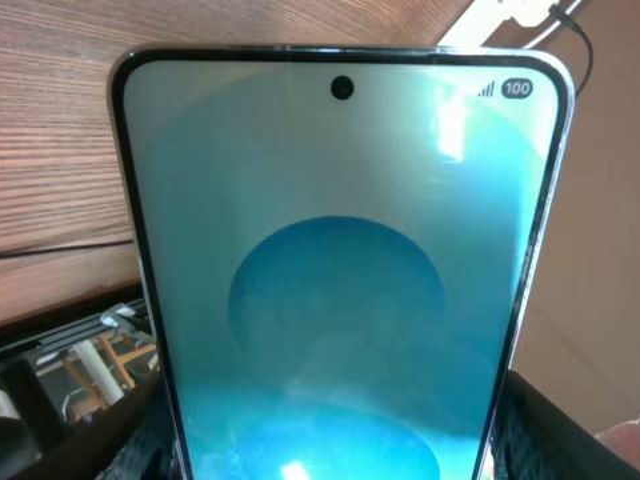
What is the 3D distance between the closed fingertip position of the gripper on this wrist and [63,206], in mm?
278

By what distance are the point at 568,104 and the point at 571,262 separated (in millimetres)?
885

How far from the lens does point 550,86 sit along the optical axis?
2.44 inches

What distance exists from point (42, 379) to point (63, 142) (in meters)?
0.259

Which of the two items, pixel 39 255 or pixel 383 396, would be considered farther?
pixel 39 255

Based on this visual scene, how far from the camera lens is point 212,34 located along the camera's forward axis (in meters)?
0.261

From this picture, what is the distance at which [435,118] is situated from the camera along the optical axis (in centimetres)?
6.5

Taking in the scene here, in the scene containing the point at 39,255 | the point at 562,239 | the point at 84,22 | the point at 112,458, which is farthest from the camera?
the point at 562,239

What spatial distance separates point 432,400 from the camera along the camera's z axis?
8.5 cm

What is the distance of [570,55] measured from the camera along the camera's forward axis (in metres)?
0.748

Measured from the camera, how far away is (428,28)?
425mm

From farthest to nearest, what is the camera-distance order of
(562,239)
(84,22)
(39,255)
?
(562,239), (39,255), (84,22)

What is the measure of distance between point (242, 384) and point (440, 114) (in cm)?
6.1

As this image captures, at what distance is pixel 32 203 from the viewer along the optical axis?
0.282 meters

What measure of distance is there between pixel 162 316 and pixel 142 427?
19mm

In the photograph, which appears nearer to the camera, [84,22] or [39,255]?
[84,22]

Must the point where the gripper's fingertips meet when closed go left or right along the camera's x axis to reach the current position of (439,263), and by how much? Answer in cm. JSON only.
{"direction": "right", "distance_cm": 1.8}

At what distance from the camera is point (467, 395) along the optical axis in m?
0.084

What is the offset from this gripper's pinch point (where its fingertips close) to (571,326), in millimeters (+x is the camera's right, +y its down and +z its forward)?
(504, 140, 751)

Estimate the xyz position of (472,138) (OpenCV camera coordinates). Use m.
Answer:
(0.023, -0.016, 0.065)

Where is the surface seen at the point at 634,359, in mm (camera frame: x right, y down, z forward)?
(601, 229, 794)

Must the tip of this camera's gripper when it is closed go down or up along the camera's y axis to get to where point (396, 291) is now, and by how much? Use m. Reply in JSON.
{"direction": "up", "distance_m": 0.025}

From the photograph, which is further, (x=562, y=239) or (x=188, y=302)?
(x=562, y=239)

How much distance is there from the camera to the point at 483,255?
0.073 meters

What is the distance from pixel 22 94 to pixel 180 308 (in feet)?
0.659

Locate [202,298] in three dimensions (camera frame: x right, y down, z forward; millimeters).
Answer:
(-21, 10, 78)
